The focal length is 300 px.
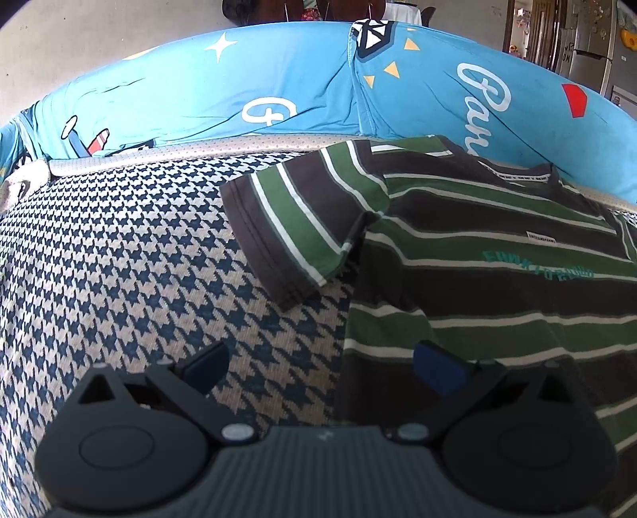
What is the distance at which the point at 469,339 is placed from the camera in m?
0.18

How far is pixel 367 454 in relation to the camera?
0.06 m

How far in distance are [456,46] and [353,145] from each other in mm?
224

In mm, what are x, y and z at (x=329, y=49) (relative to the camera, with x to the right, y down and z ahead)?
(6, -296, 308)

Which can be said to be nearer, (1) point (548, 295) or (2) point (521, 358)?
(2) point (521, 358)

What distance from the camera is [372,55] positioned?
308 millimetres

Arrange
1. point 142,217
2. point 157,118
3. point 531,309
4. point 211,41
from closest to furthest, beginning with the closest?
point 531,309, point 142,217, point 211,41, point 157,118

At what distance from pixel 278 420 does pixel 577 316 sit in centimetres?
25.5

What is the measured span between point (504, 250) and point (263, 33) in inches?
15.95

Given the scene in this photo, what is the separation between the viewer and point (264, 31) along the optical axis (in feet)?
1.00

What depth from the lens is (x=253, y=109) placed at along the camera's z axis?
1.184 ft

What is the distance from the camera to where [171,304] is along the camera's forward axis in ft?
0.69

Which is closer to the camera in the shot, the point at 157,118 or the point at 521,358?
the point at 521,358

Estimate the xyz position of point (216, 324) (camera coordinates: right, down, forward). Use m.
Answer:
(-0.077, 0.035, 0.201)

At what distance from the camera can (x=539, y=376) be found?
0.243 ft

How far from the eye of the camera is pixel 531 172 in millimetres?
327

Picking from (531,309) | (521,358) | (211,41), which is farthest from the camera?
(211,41)

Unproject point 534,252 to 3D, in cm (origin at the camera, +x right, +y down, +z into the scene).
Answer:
(20.2, -2.2, 23.5)

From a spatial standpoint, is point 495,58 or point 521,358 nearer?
point 521,358

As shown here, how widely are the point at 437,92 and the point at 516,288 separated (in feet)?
0.91

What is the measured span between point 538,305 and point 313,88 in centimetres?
36.1

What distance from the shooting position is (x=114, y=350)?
0.18m

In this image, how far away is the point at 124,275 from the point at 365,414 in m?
0.23
